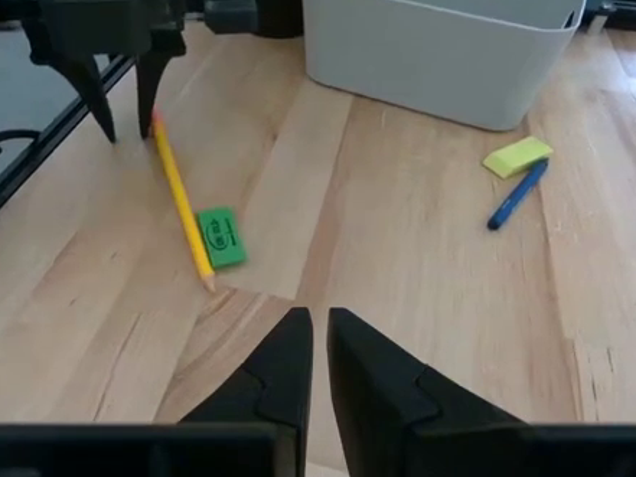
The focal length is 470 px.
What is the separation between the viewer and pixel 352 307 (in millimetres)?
250

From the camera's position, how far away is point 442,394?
67mm

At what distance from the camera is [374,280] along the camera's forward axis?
0.864 ft

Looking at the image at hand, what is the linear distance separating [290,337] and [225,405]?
2.7 cm

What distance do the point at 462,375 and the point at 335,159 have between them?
171mm

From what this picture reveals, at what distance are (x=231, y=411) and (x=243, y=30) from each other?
0.275 m

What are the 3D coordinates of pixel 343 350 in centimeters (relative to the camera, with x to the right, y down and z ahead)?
(0.5, 2.2, 9.2)

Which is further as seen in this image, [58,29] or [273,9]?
[273,9]

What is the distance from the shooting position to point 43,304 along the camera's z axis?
0.772 ft

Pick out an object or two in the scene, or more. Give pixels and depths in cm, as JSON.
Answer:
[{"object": "small green eraser", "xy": [219, 241], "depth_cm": 26.8}, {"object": "long yellow pencil", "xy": [183, 199], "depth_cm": 28.4}]

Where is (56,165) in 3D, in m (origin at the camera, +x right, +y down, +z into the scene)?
(-0.181, -0.051, 0.310)

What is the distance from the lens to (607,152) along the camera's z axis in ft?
1.182

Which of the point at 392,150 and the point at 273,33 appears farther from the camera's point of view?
the point at 273,33

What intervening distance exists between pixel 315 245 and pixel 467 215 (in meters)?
0.102

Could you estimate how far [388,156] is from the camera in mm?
340

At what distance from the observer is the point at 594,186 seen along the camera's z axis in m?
0.332

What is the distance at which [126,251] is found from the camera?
0.264 metres

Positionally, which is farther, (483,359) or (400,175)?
(400,175)
